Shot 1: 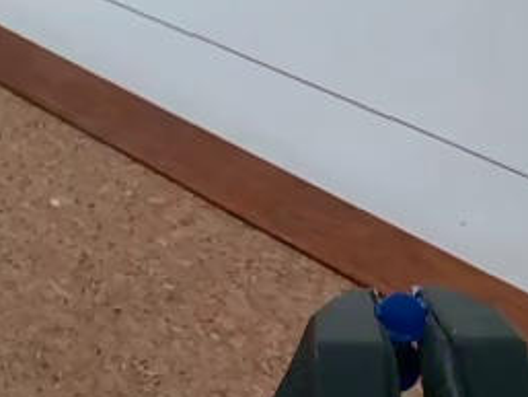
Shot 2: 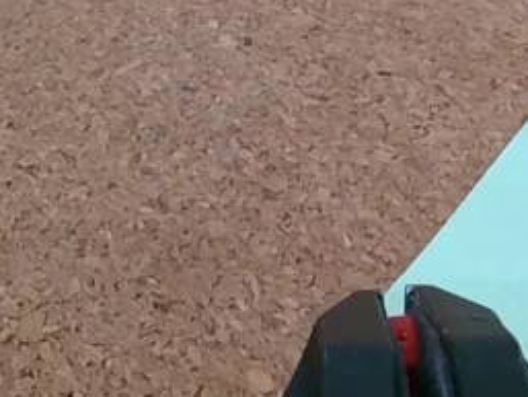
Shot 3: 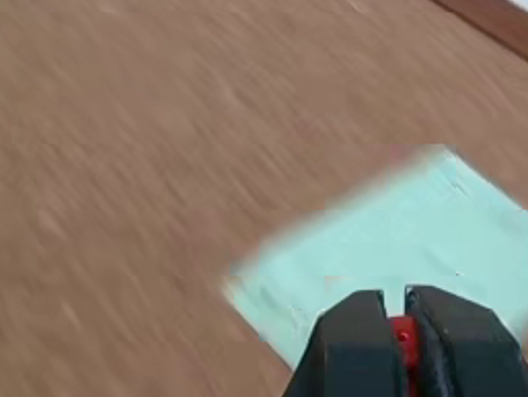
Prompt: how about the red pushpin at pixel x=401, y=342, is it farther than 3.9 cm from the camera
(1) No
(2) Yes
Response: 2

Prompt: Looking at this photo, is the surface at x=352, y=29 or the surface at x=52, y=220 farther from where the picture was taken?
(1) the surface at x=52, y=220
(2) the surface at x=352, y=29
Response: 2

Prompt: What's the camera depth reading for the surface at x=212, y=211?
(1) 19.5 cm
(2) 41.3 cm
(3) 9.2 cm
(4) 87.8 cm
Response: 1

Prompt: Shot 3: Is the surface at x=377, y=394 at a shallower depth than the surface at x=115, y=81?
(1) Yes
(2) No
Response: 1

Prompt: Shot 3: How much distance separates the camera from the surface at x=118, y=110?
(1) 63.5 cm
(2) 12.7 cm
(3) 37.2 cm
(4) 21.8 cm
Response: 4

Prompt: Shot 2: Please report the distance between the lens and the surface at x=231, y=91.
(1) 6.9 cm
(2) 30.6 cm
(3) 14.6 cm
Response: 3

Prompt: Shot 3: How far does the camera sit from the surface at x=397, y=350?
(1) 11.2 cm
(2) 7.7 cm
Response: 2

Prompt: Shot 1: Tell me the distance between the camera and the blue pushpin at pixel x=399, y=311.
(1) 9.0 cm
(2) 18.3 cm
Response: 1

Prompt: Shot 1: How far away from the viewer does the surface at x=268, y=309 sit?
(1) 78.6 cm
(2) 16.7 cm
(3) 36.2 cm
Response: 2

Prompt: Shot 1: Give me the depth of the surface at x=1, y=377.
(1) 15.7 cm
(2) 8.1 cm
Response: 1

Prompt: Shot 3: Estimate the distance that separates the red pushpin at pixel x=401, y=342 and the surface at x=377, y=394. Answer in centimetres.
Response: 1.3 cm

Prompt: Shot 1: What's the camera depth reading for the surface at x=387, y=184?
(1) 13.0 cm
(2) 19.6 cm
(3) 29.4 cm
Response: 2

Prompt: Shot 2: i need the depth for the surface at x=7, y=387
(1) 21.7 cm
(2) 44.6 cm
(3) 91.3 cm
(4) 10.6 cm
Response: 4

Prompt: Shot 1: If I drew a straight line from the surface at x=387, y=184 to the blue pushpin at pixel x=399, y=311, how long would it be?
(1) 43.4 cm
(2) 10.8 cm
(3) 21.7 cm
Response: 2

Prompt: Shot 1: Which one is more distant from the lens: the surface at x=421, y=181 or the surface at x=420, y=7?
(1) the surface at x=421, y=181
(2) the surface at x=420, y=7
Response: 2

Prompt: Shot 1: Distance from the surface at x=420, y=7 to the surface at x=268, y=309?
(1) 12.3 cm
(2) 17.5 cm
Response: 1

